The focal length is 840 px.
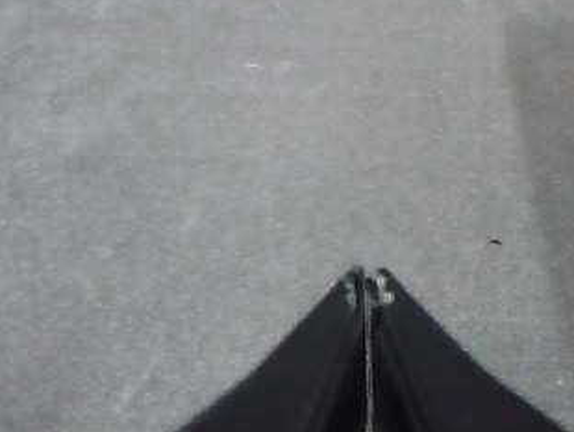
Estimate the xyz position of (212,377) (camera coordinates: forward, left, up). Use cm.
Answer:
(26.7, 2.2, -4.9)

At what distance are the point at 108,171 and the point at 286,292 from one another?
0.336ft

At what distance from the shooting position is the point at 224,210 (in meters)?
0.324

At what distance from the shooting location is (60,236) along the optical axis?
0.322 metres

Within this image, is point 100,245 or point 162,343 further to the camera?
point 100,245

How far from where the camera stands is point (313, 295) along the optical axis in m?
0.287

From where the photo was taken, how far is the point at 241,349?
0.273 meters

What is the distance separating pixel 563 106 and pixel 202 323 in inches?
7.22

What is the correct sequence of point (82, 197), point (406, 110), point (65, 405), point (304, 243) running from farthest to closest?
point (406, 110) → point (82, 197) → point (304, 243) → point (65, 405)

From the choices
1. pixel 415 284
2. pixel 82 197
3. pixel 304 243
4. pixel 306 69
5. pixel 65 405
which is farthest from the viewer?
pixel 306 69

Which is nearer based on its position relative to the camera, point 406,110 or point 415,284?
point 415,284

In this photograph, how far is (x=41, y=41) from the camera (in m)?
0.435

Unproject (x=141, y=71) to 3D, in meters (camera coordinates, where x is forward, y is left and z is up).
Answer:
(0.405, 0.069, 0.069)

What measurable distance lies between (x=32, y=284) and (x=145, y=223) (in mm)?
44

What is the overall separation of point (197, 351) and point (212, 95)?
0.146m

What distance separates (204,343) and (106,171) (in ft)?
0.340

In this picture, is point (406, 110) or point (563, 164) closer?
point (563, 164)

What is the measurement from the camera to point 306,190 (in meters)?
0.328

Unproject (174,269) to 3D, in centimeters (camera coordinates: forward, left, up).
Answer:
(30.3, 3.9, -1.8)

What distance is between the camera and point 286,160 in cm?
34.4

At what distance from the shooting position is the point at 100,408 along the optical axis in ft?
0.861

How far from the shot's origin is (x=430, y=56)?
0.394m

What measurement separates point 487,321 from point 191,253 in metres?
0.107
